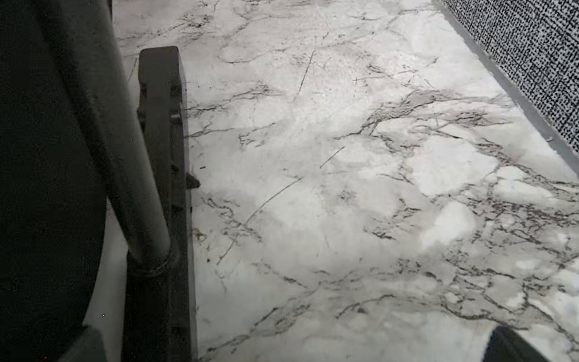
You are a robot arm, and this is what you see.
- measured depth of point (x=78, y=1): 3.5 inches
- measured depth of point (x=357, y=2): 14.6 inches
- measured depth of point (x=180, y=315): 6.8 inches
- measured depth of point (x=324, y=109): 10.8 inches
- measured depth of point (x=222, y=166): 9.5 inches
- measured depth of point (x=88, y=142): 4.7 inches
